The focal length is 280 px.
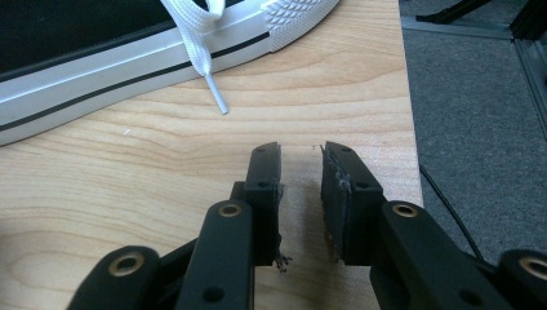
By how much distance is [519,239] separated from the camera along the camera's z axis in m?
0.706

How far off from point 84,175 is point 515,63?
1355 millimetres

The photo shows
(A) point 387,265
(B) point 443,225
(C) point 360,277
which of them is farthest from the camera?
(B) point 443,225

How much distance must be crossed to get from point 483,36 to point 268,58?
1.312 m

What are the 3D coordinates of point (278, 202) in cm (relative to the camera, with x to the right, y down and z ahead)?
(0.2, 1.3, 7.7)

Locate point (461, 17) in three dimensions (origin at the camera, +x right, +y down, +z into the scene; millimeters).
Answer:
(776, -568, 1141)

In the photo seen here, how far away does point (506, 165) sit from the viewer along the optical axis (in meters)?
0.807

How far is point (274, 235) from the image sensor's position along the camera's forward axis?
7.7 centimetres

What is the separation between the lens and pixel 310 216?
10.7 centimetres

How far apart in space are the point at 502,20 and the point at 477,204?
87.2 centimetres

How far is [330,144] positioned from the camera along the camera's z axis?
9.7cm

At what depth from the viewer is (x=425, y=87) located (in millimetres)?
962

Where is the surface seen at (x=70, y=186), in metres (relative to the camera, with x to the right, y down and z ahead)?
(-0.084, 0.013, 0.116)

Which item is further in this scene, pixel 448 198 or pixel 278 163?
pixel 448 198

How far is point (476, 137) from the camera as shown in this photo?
856mm

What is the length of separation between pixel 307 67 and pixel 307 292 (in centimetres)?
10.8

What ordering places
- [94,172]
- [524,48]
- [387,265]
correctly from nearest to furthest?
1. [387,265]
2. [94,172]
3. [524,48]

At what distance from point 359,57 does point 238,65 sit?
0.216 ft

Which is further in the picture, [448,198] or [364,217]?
[448,198]

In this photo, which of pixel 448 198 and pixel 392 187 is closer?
pixel 392 187

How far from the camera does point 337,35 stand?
0.162 m

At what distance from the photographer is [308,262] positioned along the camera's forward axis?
0.099m

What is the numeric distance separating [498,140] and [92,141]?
1.060 metres
